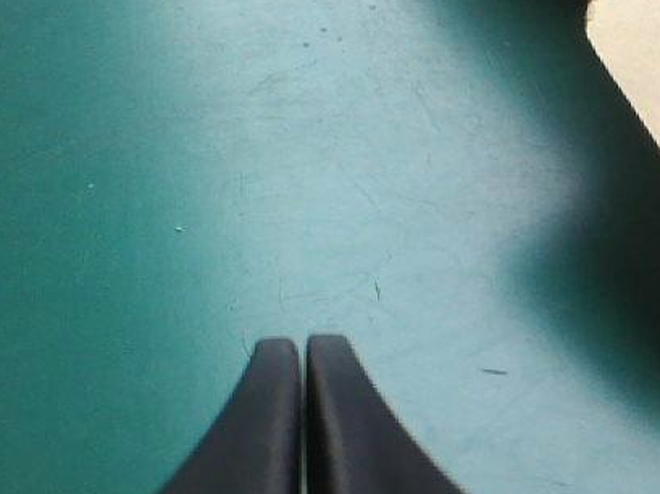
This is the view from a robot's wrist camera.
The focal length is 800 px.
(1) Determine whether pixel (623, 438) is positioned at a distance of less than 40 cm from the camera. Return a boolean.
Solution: true
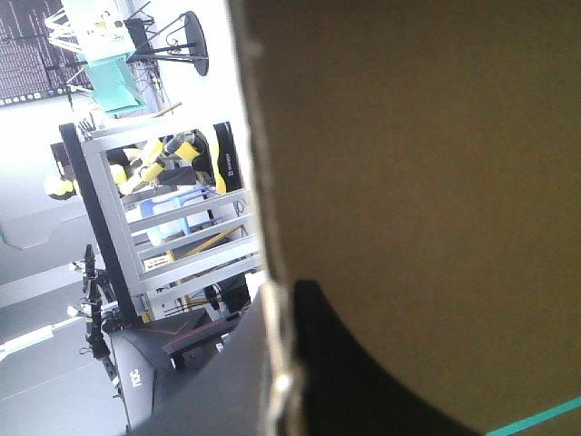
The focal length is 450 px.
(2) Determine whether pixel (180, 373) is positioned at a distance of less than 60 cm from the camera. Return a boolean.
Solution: false
